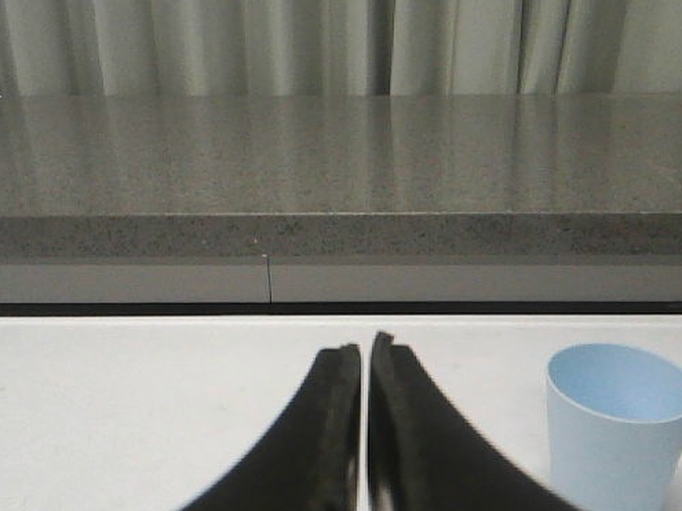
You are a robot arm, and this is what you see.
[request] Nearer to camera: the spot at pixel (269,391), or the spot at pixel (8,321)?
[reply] The spot at pixel (269,391)
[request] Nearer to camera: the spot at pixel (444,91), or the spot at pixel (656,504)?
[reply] The spot at pixel (656,504)
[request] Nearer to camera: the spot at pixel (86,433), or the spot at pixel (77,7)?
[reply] The spot at pixel (86,433)
